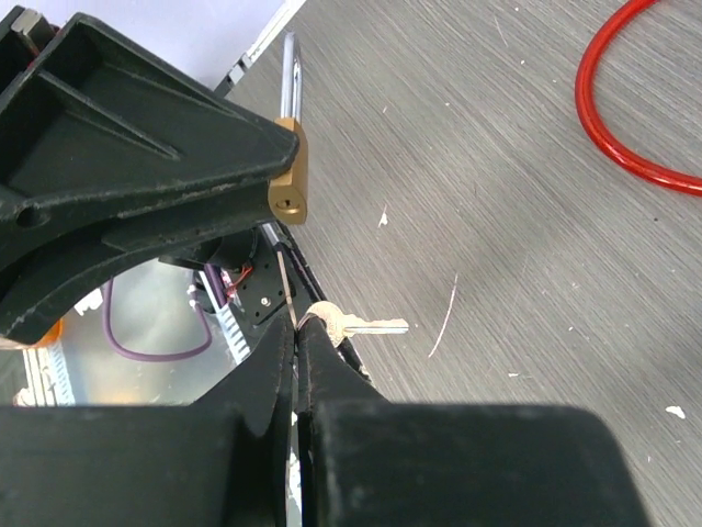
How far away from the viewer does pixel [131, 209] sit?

Approximately 5.5 inches.

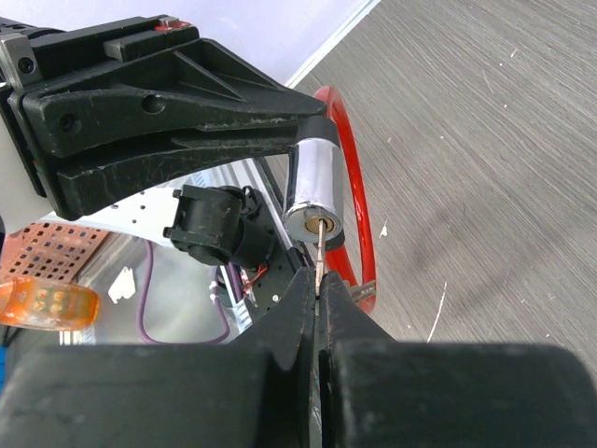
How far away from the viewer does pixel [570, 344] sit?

Approximately 12.4 inches.

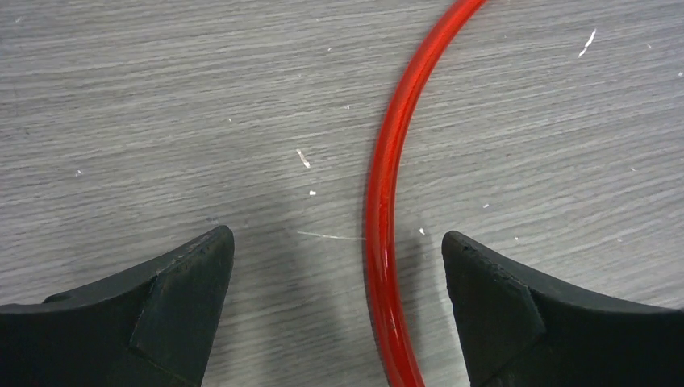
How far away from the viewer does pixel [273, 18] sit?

Approximately 7.3 inches.

